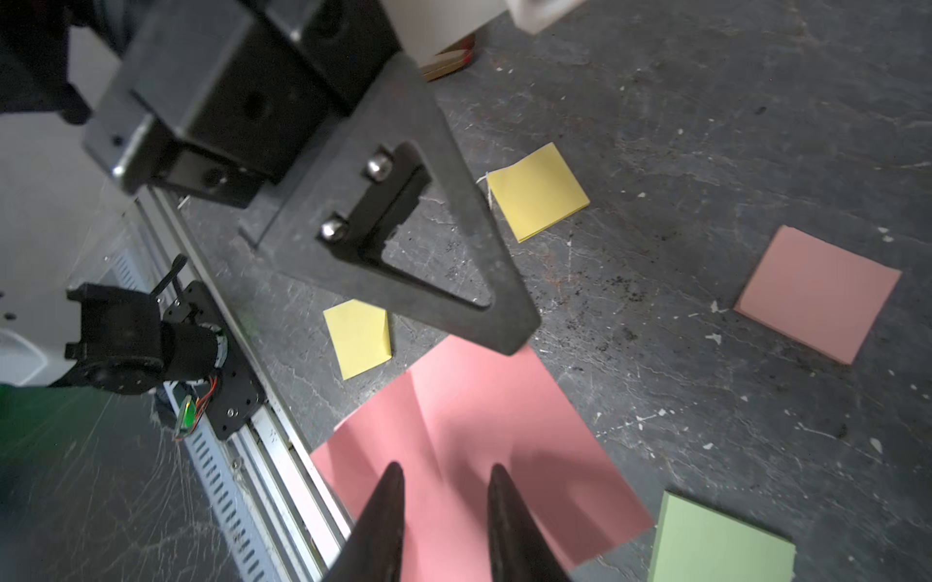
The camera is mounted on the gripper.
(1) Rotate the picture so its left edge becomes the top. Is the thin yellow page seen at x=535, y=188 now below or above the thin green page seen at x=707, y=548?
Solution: Above.
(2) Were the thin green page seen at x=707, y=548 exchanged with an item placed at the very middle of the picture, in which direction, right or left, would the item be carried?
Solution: Right.
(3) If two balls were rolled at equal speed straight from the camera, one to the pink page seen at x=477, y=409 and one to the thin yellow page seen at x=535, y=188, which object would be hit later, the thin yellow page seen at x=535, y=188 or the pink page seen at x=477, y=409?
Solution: The thin yellow page.
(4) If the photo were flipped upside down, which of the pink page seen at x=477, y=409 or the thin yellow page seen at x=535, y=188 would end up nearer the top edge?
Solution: The pink page.
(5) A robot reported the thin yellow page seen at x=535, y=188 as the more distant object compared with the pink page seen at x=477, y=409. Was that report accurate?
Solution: Yes.
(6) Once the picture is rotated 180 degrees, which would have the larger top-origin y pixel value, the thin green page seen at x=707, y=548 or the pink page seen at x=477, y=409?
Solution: The pink page.
